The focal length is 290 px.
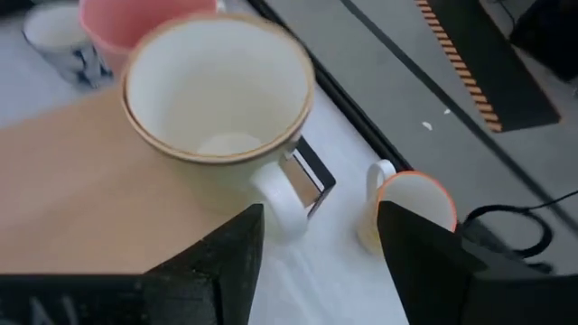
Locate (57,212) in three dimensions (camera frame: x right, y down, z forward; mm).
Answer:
(-176, 37, 217)

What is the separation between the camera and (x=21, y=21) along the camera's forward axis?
18.28 inches

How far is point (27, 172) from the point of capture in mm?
227

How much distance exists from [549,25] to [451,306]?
2.677 metres

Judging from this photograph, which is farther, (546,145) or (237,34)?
(546,145)

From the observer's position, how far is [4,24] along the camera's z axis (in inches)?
18.02

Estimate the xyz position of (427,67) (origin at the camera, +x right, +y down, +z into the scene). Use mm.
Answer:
(869, -611, 1830)

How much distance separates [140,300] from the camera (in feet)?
0.116

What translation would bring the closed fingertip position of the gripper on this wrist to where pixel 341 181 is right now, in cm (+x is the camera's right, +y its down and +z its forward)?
(6.3, 0.7, 30.8)

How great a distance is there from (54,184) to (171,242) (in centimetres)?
10.5

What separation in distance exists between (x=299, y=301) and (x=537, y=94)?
7.526ft

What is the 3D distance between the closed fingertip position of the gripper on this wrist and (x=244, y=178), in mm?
49

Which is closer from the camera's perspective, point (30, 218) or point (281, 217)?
point (281, 217)

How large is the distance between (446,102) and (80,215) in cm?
190.8

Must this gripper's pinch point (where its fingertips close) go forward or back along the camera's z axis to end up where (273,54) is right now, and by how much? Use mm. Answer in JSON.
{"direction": "forward", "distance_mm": 47}

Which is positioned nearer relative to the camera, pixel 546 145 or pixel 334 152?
pixel 334 152

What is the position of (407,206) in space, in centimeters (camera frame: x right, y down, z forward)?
(12.6, 4.6, 31.2)

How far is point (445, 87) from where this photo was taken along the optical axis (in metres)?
1.784

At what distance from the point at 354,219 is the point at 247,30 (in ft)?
0.979

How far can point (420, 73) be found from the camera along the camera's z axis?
1.793m

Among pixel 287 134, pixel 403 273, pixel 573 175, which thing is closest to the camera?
pixel 403 273

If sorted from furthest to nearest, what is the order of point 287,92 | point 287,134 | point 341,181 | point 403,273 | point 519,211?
point 519,211, point 341,181, point 287,92, point 287,134, point 403,273

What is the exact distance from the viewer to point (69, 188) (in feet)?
0.742

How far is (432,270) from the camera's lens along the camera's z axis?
71 mm

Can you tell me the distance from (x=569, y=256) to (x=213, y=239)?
77.57 inches

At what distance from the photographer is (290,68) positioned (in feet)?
0.505

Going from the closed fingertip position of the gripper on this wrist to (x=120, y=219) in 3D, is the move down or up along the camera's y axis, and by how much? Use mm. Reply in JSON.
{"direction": "down", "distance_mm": 24}
